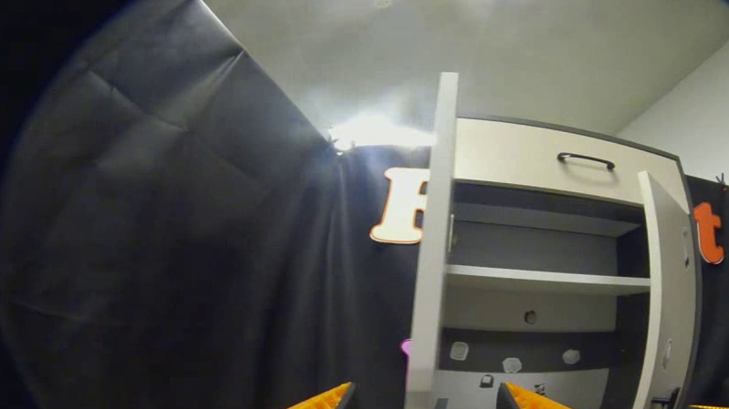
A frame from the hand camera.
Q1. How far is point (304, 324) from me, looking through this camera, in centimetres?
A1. 73.9 cm.

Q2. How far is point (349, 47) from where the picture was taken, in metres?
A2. 1.600 m.

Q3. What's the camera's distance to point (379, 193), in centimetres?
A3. 88.7 cm.

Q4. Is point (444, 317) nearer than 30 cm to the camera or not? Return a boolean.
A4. False

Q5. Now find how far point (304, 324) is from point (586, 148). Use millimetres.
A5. 829 mm.

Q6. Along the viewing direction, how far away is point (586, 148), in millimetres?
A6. 411 mm.

